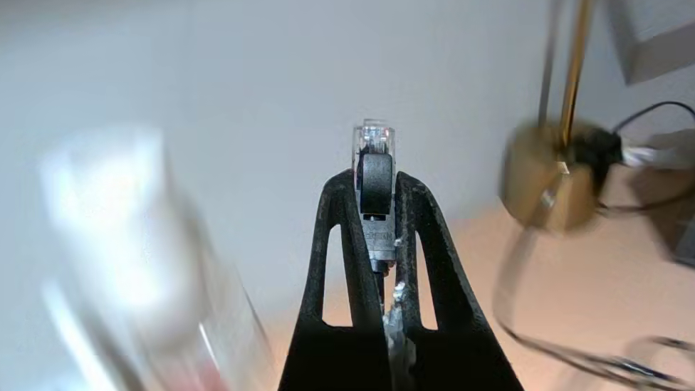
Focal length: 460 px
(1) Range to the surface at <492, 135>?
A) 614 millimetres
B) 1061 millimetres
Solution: A)
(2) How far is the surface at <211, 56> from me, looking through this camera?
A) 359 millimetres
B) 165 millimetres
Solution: A)
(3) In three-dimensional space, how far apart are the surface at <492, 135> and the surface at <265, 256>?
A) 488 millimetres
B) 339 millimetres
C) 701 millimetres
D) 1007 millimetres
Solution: B)
